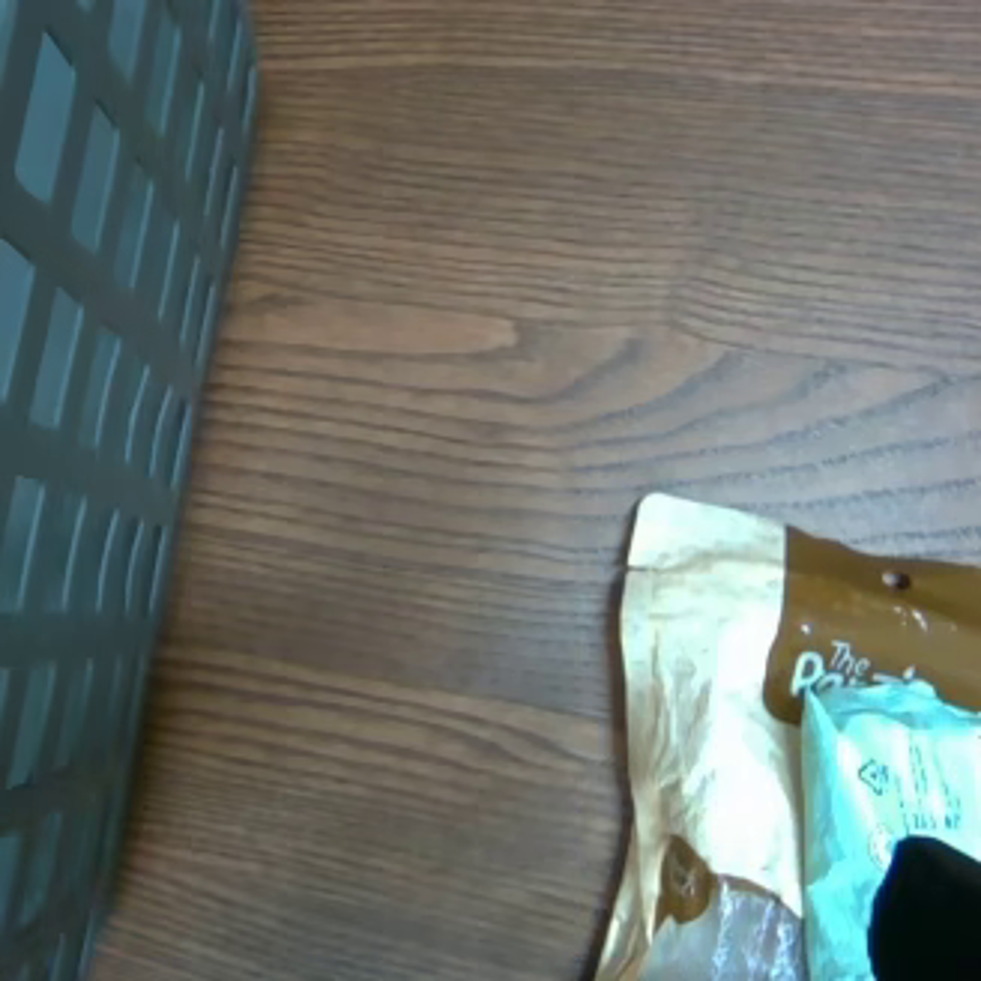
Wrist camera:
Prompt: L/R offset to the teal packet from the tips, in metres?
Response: Right: 0.138 m.

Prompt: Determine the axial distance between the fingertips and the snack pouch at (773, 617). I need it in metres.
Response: ~0.164 m.

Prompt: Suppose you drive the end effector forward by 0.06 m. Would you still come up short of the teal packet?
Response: Yes.

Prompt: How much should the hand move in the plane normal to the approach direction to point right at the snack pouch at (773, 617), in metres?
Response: Right: 0.109 m; down: 0.067 m.

